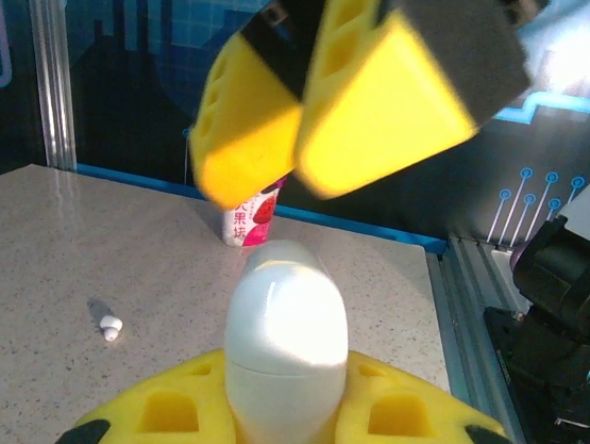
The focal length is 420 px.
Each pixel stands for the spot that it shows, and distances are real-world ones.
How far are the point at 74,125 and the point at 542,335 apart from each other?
802mm

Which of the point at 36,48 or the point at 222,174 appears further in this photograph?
the point at 36,48

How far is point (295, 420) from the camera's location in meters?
0.062

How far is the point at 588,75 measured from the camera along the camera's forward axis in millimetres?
580

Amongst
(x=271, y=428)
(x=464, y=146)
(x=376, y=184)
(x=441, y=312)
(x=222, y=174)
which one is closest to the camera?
(x=271, y=428)

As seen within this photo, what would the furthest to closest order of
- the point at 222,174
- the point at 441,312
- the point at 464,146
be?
the point at 464,146 → the point at 441,312 → the point at 222,174

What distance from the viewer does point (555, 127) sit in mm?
611

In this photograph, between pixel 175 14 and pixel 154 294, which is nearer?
pixel 154 294

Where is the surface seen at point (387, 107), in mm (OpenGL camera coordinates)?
(20, 24, -89)

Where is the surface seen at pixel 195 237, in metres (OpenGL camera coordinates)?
(-0.139, -0.022, -0.569)

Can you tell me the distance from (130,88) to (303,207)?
14.54 inches

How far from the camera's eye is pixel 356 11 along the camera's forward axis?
0.324ft

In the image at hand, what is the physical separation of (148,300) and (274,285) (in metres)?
0.401

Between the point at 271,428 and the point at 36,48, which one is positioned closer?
the point at 271,428

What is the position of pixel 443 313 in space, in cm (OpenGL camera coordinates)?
(18.0, -11.1, -50.6)

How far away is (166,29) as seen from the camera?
667 mm

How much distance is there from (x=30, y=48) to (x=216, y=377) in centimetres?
81.1

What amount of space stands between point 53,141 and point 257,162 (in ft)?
2.461

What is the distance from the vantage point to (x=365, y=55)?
85 mm

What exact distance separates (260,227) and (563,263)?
1.125 feet

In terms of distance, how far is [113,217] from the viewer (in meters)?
0.588

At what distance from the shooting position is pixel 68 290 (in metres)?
0.425

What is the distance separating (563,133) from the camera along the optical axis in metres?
0.612
